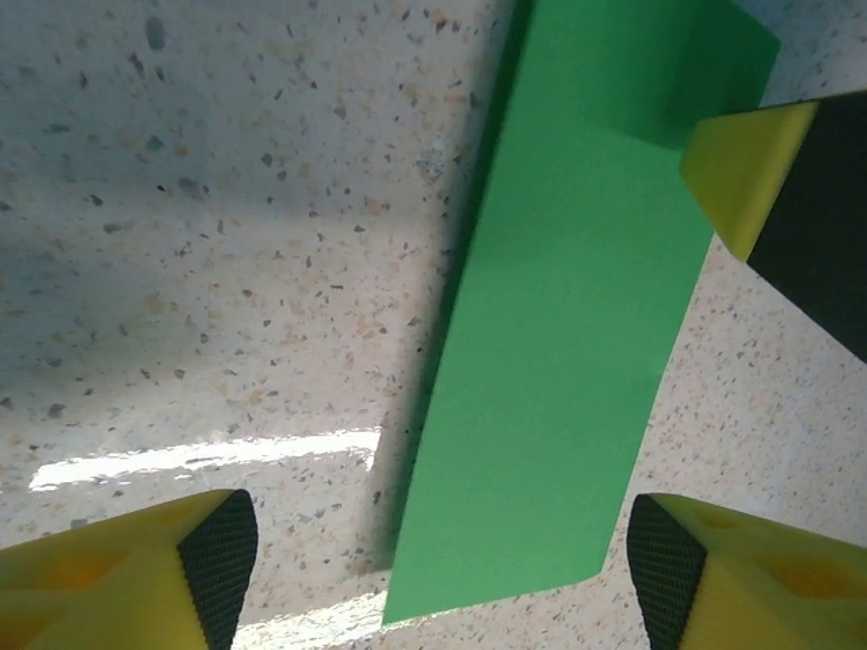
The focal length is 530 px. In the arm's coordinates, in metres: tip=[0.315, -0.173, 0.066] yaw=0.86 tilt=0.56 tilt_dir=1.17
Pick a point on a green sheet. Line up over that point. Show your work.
Green sheet: pixel (588, 249)
Where the gripper would land: (335, 399)
Offset right in the image ≈ 0.081 m
Offset up in the image ≈ 0.033 m
Image right, in the arm's axes = (cos(yaw), sin(yaw)) = (cos(0.86), sin(0.86)) = (0.652, 0.758)
Image up, in the arm's axes = (-sin(yaw), cos(yaw)) = (-0.758, 0.652)
Move = offset right × image right + offset up × image up = 0.081 × (0.652, 0.758) + 0.033 × (-0.758, 0.652) = (0.028, 0.083) m
Goal = tip + move = (0.315, -0.173) + (0.028, 0.083) = (0.343, -0.090) m
Length of the move = √(0.028² + 0.083²) = 0.088 m
Lined up to begin with (within 0.02 m)? 0.088 ≥ 0.02, so no
